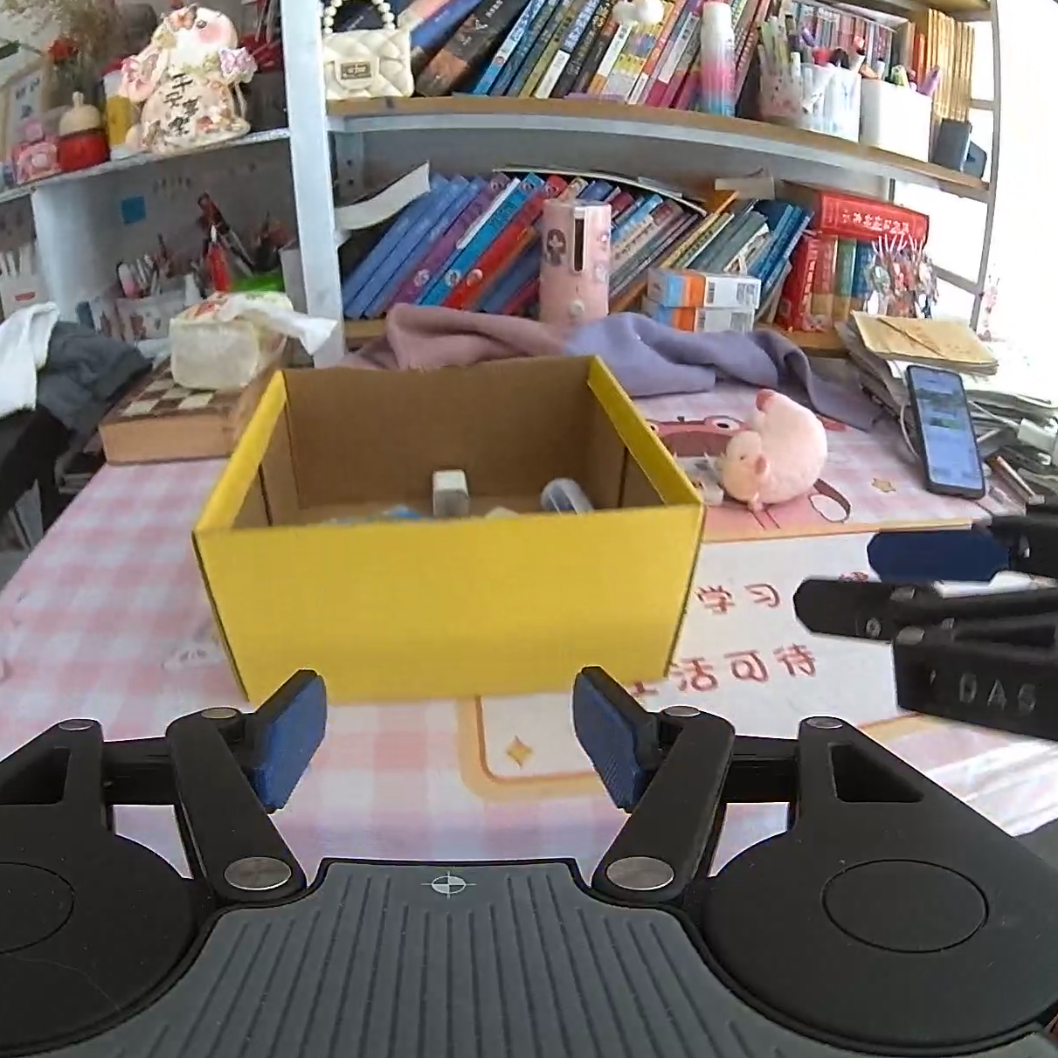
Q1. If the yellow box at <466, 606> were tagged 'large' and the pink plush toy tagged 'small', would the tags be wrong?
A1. no

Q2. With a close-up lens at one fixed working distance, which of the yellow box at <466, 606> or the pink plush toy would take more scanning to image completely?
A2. the yellow box

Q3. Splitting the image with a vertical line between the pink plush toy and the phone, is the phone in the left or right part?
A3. right

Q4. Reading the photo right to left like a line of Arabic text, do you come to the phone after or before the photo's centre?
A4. before

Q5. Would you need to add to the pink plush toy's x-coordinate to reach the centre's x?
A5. no

